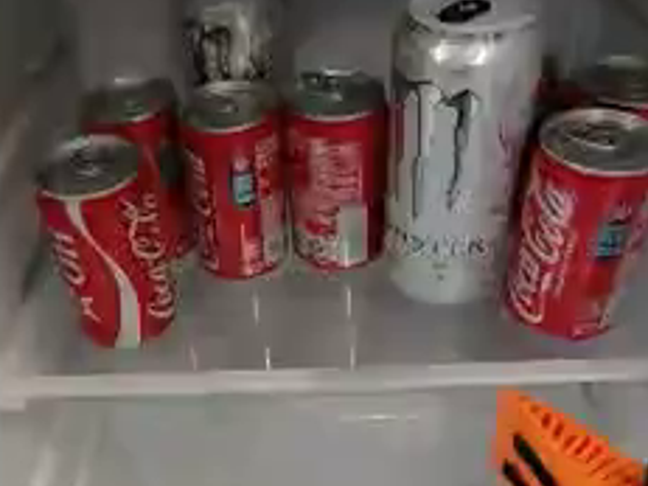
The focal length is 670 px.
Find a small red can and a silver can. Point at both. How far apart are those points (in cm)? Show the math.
Small red can: pixel (234, 119), depth ~ 33.9 cm
Silver can: pixel (469, 35), depth ~ 27.1 cm
Offset across the image ~ 9.8 cm
Depth offset = 33.9 - 27.1 = 6.8 cm
Distance = sqrt(offset across the image**2 + depth offset**2) = sqrt(9.8**2 + 6.8**2) = 11.9 cm
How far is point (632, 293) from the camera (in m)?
0.353
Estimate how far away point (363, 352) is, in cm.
35.0
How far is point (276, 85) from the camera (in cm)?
37.9
